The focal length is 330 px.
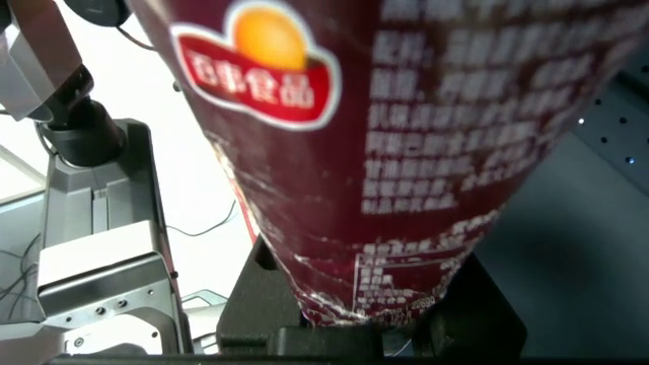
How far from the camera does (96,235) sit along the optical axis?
0.431m

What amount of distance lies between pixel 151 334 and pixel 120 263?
0.323 feet

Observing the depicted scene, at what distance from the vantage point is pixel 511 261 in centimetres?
25.2

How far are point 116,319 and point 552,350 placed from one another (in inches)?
16.96

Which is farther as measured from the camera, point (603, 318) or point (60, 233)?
point (60, 233)

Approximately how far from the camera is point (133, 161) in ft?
1.639

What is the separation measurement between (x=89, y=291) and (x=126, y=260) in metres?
0.054

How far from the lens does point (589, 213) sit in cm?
26.4

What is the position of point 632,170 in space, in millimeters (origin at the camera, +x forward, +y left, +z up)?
(279, -263, 10)

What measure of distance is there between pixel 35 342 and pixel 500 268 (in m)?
0.471

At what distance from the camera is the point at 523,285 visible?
0.241m

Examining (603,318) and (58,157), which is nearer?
(603,318)

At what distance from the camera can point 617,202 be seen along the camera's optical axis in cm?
26.7

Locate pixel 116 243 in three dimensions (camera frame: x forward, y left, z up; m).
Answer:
(0.426, 0.267, -0.079)

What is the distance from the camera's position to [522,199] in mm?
276

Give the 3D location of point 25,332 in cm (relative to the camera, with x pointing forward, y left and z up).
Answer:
(36.8, 33.2, -16.7)

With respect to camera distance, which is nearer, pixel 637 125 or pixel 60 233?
pixel 637 125

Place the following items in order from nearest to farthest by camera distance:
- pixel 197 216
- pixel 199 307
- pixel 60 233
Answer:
pixel 60 233
pixel 199 307
pixel 197 216

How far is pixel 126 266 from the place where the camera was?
1.353 ft

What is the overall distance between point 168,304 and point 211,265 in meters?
0.787

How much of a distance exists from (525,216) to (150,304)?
1.394 ft

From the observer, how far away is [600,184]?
27.7 centimetres

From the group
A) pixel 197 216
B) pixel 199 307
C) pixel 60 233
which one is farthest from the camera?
pixel 197 216
